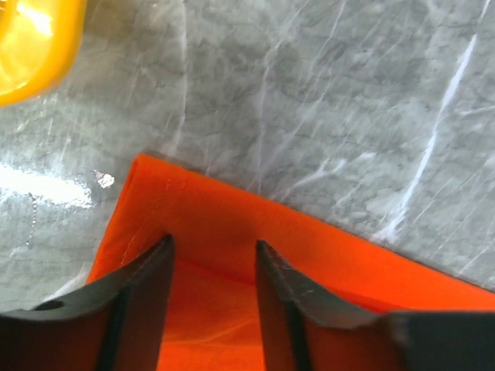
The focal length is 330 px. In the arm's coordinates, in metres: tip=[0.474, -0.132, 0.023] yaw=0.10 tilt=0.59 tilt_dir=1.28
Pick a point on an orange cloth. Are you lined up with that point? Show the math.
Orange cloth: pixel (211, 361)
Where the gripper would land: (211, 242)
Error right in the image ≈ 0.001 m
Error up in the image ≈ -0.073 m
Image right, in the arm's axes = (cos(yaw), sin(yaw)) = (cos(0.10), sin(0.10)) = (0.995, 0.100)
Image up, in the arm's axes = (-sin(yaw), cos(yaw)) = (-0.100, 0.995)
Move = error right · image right + error up · image up = 0.001 · (0.995, 0.100) + (-0.073) · (-0.100, 0.995) = (0.008, -0.073) m
Goal = tip + move = (0.474, -0.132) + (0.008, -0.073) = (0.482, -0.205) m
Distance to move = √(0.008² + (-0.073)²) = 0.073 m
Lined up (within 0.02 m)? 0.073 ≥ 0.02, so no
